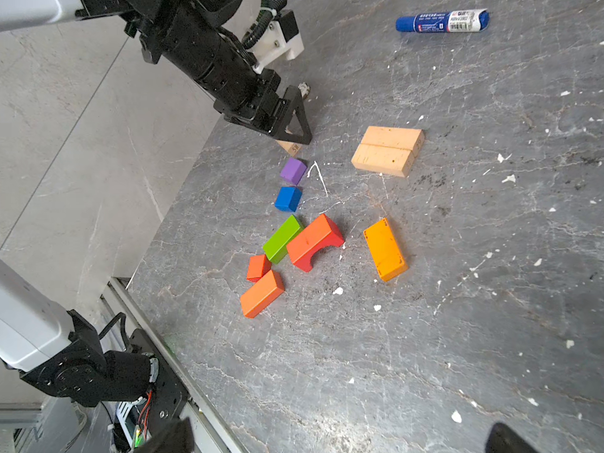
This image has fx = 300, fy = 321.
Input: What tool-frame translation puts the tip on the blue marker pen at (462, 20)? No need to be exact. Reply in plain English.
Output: 151 millimeters to the right, 166 millimeters up and 371 millimeters forward to get there.
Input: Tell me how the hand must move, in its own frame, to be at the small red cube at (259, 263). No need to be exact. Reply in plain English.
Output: Measured from the fingertips in the gripper's own frame, the small red cube at (259, 263) lies 101 millimeters to the left, 95 millimeters down and 298 millimeters forward.
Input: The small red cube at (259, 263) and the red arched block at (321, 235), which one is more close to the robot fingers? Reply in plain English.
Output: That's the red arched block.
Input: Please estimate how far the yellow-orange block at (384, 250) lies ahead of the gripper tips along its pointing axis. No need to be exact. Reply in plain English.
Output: The yellow-orange block at (384, 250): 218 millimeters.
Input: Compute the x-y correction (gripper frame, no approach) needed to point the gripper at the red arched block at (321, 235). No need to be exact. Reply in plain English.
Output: The in-plane displacement from the gripper axis to the red arched block at (321, 235) amounts to 15 millimeters to the left and 40 millimeters down.
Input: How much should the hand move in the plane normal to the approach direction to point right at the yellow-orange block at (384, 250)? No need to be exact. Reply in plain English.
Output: Aligning the claw with the yellow-orange block at (384, 250) in the gripper frame takes 51 millimeters to the right and 40 millimeters down.
